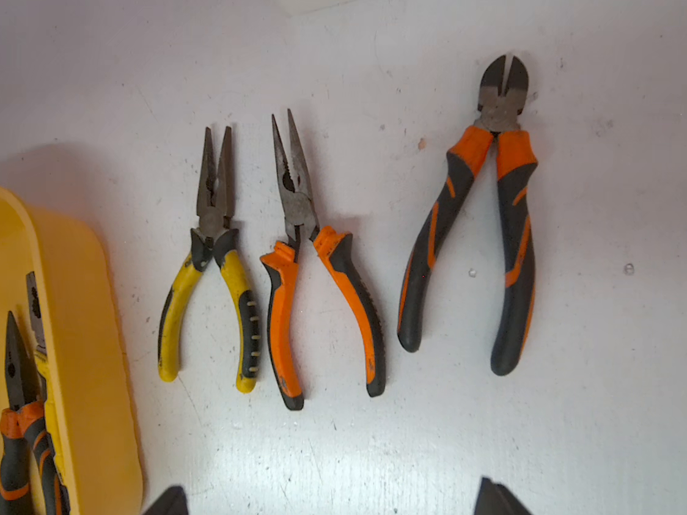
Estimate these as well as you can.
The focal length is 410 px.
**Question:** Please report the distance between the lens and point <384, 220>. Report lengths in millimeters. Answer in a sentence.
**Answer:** The distance from the camera to point <384, 220> is 254 mm.

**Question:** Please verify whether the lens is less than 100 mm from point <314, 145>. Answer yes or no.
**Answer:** no

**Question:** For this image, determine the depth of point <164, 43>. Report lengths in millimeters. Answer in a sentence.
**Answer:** Seen from the camera, point <164, 43> lies at a depth of 305 mm.

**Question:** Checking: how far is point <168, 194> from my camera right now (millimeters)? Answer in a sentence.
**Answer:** Point <168, 194> has a depth from the camera of 296 mm.

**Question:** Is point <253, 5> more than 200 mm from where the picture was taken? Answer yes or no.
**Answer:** yes

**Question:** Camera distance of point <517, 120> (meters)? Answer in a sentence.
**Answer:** From the viewpoint of this photo, point <517, 120> is 0.238 m away.

